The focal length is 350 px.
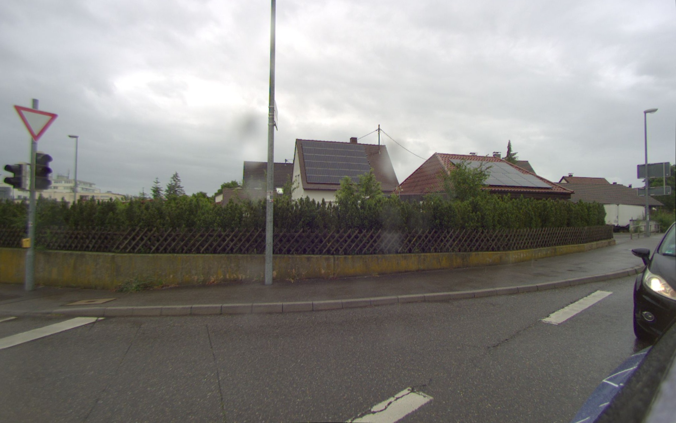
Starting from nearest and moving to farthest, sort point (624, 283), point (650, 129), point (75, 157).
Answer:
1. point (624, 283)
2. point (650, 129)
3. point (75, 157)

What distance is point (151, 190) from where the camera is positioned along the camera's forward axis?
3877cm

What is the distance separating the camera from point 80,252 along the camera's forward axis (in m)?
8.22

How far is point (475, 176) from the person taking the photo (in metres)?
14.1

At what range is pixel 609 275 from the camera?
7945 mm

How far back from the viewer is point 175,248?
8151 mm

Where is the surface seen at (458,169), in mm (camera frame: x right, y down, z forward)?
(5248, -1536, 14723)

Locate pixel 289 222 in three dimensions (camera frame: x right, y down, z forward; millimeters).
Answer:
(-1030, 337, 8216)

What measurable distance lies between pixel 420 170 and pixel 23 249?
19952 mm

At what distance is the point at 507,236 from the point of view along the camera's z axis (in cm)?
955

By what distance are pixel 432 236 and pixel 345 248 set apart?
2.29m

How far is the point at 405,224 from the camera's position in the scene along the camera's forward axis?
8.84 metres

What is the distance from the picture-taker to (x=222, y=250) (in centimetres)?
801

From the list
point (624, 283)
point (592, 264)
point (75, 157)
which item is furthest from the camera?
point (75, 157)

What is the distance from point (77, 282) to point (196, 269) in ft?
9.77

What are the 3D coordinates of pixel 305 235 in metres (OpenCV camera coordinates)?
(-0.64, 0.63, 7.98)

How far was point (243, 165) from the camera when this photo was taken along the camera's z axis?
5245cm

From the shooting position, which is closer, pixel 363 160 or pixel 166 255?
pixel 166 255

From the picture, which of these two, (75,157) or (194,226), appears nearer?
(194,226)

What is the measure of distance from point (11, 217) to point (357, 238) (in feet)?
28.3

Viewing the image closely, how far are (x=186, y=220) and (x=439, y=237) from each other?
20.2 ft

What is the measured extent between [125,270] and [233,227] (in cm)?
254

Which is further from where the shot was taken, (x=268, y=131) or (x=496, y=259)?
(x=496, y=259)
